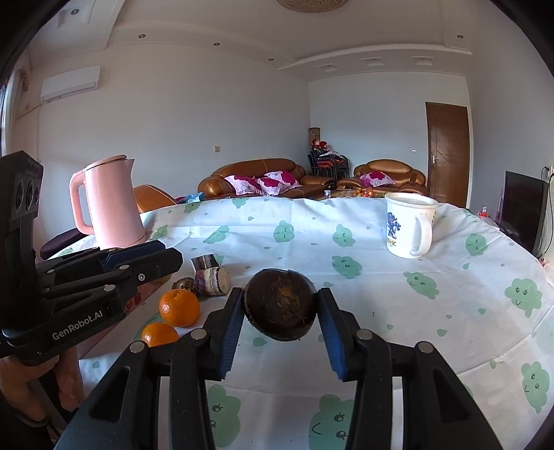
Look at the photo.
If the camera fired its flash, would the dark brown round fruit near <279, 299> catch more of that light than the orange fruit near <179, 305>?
yes
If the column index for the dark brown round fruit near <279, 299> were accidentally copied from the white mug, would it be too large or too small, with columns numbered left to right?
too large
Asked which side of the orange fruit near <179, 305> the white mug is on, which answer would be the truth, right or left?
right
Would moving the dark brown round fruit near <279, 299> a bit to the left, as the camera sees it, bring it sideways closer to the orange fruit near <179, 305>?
yes
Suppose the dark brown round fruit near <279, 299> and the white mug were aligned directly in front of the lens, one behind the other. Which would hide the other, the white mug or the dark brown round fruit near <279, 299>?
the dark brown round fruit
